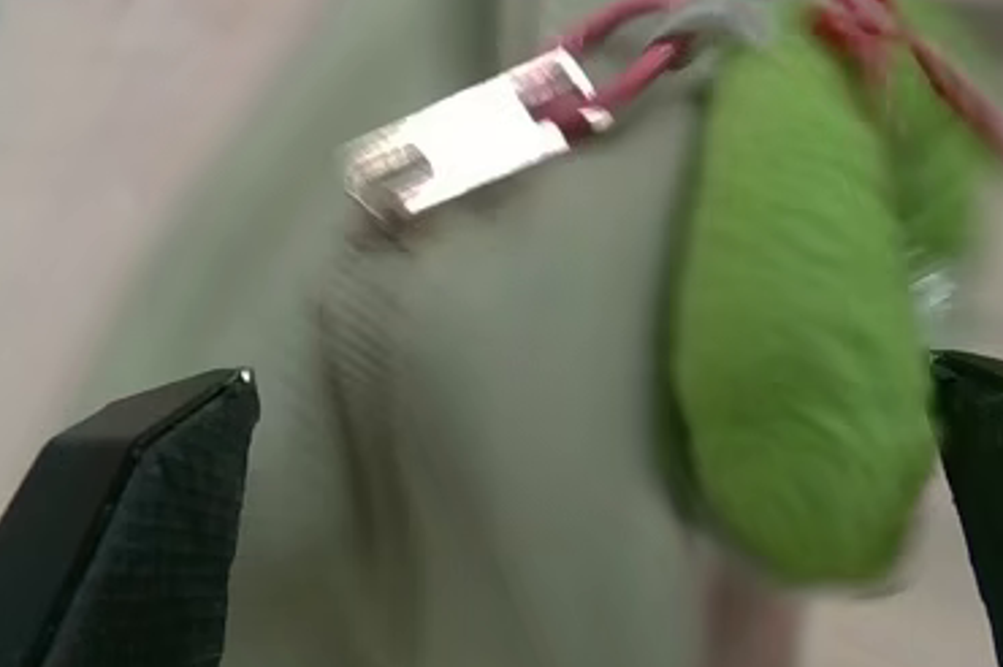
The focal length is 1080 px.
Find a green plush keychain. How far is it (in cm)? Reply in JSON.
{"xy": [836, 183], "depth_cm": 9.9}
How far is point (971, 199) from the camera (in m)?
0.108
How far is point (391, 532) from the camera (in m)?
0.108
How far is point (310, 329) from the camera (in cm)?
10.4
